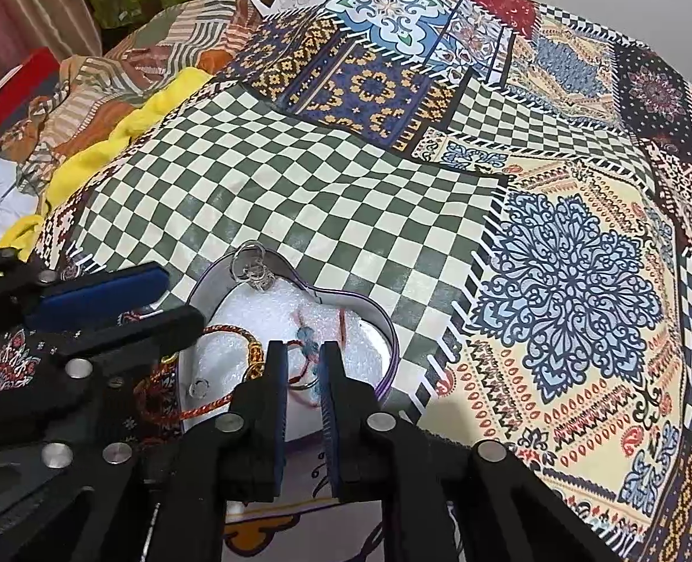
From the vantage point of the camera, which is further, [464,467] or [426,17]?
[426,17]

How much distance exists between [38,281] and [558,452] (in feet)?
0.725

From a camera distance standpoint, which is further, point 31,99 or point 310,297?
point 31,99

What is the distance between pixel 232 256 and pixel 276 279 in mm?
25

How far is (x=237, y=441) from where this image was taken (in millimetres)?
73

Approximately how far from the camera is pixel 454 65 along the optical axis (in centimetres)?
31.0

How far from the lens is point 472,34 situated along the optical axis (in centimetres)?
33.3

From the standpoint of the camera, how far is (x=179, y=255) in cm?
20.4

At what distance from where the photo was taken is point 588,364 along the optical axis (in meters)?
0.151

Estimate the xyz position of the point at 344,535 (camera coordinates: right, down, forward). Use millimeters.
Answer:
(3, 101, 117)

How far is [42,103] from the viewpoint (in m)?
0.516

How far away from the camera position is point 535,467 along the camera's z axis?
4.91 inches

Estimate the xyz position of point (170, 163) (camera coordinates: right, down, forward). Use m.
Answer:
(-0.121, -0.082, 0.220)

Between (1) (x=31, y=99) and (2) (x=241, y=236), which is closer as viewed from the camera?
(2) (x=241, y=236)

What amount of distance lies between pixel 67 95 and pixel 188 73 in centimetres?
46.8

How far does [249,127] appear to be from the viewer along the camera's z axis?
250 mm

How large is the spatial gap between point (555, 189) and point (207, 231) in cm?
23.5

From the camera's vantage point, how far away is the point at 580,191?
214mm

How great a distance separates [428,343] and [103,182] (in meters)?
0.254

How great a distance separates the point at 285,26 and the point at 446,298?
0.345m

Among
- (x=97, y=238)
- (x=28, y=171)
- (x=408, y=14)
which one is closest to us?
(x=97, y=238)

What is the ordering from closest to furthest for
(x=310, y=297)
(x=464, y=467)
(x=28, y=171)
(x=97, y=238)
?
(x=464, y=467) → (x=310, y=297) → (x=97, y=238) → (x=28, y=171)

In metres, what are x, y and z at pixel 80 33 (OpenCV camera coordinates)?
(-1.124, -1.100, 0.961)
